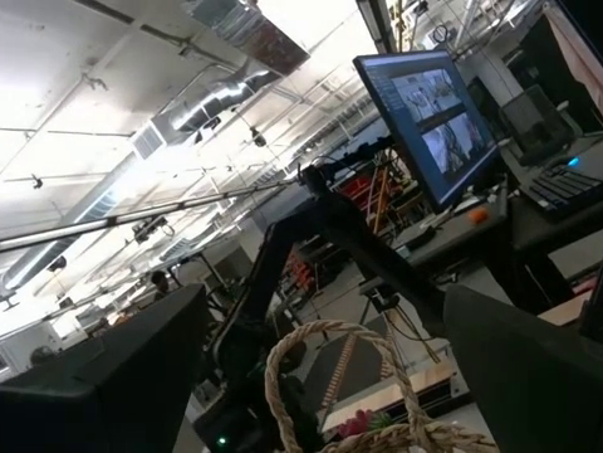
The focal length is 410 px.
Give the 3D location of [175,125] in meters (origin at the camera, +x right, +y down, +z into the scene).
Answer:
(-1.146, -0.915, 3.657)

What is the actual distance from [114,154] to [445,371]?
12.757 ft

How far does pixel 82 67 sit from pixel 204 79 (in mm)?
1194

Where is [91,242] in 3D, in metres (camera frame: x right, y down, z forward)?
(-2.534, 0.190, 4.803)

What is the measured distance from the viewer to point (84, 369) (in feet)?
0.201

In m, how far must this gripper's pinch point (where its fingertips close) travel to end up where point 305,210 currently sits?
0.489

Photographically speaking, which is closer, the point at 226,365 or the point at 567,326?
the point at 226,365

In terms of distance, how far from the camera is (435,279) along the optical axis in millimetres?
1072

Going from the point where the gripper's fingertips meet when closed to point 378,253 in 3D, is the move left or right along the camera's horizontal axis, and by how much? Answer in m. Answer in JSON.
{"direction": "right", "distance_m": 0.111}

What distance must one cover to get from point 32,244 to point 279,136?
310.1cm

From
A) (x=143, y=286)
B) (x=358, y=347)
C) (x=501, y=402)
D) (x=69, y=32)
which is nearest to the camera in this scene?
(x=501, y=402)

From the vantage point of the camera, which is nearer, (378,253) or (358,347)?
(378,253)

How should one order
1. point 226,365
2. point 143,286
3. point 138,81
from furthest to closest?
point 143,286 → point 138,81 → point 226,365

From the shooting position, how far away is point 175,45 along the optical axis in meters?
3.069

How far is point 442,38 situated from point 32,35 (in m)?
4.032

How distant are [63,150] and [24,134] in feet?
1.505

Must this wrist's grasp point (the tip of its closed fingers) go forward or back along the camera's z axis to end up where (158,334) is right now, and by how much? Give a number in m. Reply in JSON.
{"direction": "back", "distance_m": 0.034}

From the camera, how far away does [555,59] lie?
14.680 feet

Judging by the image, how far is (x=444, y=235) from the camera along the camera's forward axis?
1132 mm

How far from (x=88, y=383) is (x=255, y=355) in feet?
1.638

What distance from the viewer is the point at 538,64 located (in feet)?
14.738

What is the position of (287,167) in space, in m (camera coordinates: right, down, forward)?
(-0.186, -0.733, 5.132)

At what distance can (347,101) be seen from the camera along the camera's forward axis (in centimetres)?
512.5

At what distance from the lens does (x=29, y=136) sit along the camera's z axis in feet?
9.688

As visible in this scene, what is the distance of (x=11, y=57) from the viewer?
2.284m

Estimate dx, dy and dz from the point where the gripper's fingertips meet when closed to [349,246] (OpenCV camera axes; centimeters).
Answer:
(6.6, 1.0, 51.1)

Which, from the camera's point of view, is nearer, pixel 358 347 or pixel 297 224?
pixel 297 224
